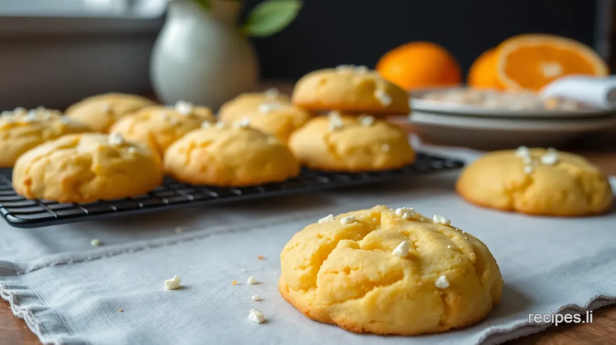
Distance of the stack of cookie at (350, 122) from the lens?
1. 500 millimetres
2. 343 millimetres
3. 728 millimetres
Answer: 1.
Compute the depth of the cookie at (389, 272) in camera coordinates.
1. 1052 millimetres
2. 350 millimetres
3. 606 millimetres
Answer: 2.
In terms of depth, which comes first from the camera: point (348, 33) or the whole orange at (420, 66)?
1. point (348, 33)
2. the whole orange at (420, 66)
Answer: 2.
Which is farther away in this picture, the halved orange at (543, 61) or point (544, 6)?
1. point (544, 6)
2. the halved orange at (543, 61)
Answer: 1.
Find the depth of point (430, 120).
1. 560 millimetres
2. 388 millimetres
3. 807 millimetres
Answer: 1.
